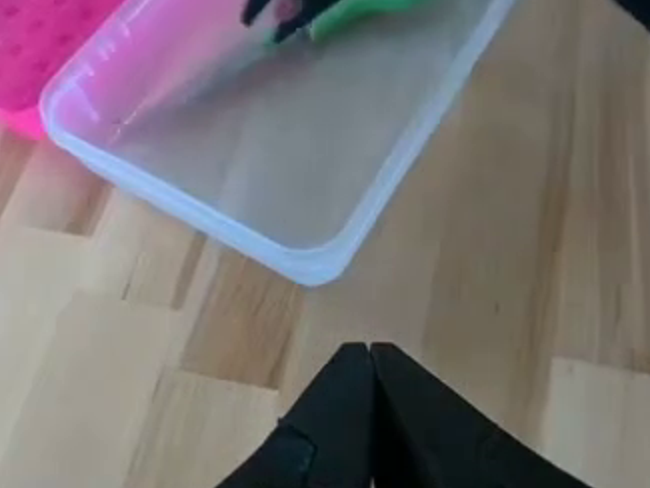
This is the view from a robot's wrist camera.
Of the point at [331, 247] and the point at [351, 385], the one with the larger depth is the point at [331, 247].
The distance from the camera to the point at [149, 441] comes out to 8.6 in.
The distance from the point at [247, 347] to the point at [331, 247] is 1.9 in.
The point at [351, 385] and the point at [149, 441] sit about 6.1 in from each other.
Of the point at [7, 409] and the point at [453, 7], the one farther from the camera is the point at [453, 7].
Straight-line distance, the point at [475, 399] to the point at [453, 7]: 6.9 in.
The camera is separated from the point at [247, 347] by 9.1 in.
